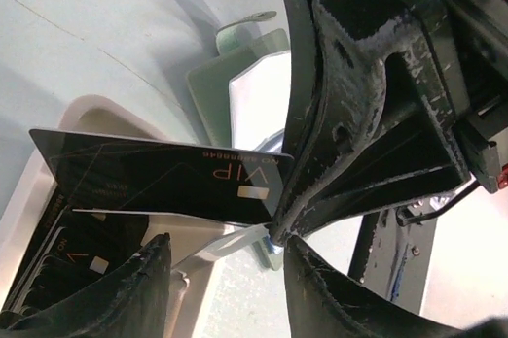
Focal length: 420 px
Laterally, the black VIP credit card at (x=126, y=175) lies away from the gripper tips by 3.4 cm left.
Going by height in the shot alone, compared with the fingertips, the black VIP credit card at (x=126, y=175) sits higher.
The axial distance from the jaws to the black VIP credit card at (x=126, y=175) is 1.3 cm.
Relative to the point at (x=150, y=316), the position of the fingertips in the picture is higher.
